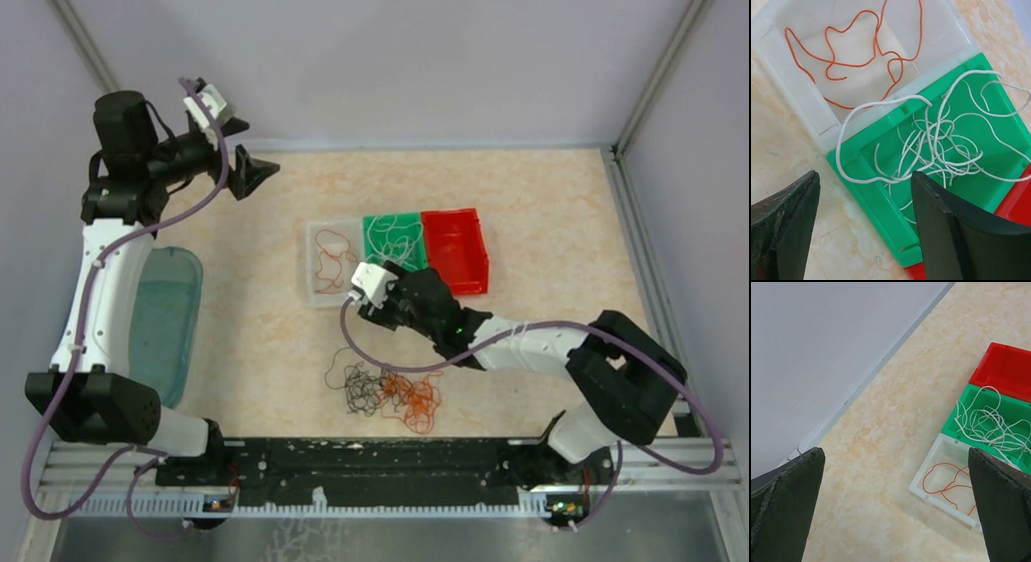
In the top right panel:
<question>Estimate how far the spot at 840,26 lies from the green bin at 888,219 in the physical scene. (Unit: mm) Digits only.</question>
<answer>208</answer>
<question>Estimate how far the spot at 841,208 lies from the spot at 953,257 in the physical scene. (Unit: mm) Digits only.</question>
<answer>172</answer>
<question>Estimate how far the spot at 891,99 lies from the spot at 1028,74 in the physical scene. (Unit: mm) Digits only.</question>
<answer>355</answer>
